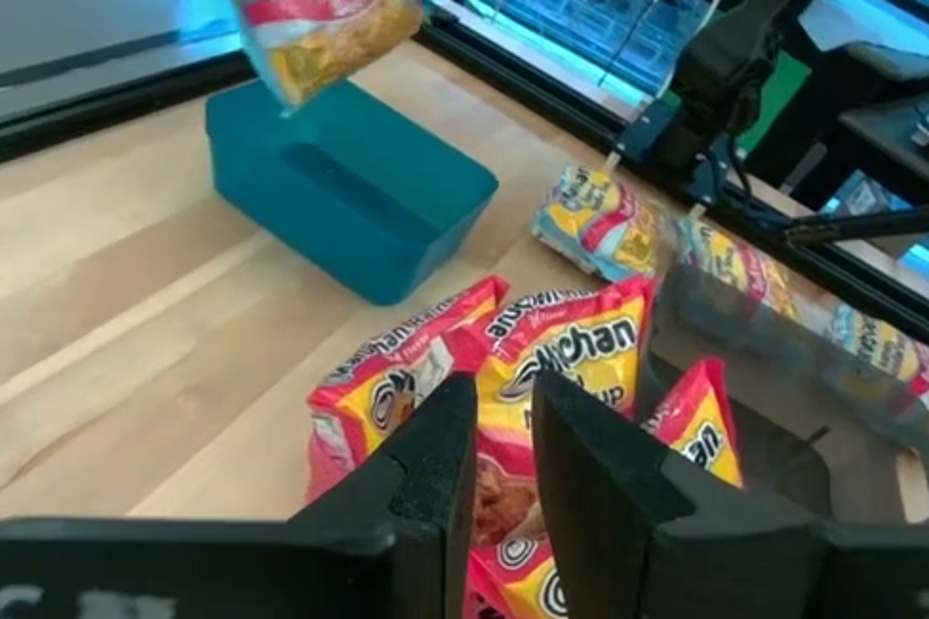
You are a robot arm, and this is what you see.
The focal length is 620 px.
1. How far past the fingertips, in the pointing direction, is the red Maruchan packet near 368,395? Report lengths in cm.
12.3 cm
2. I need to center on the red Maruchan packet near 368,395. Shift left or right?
left
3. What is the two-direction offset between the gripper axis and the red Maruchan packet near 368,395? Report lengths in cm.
left: 4.1 cm / down: 7.1 cm
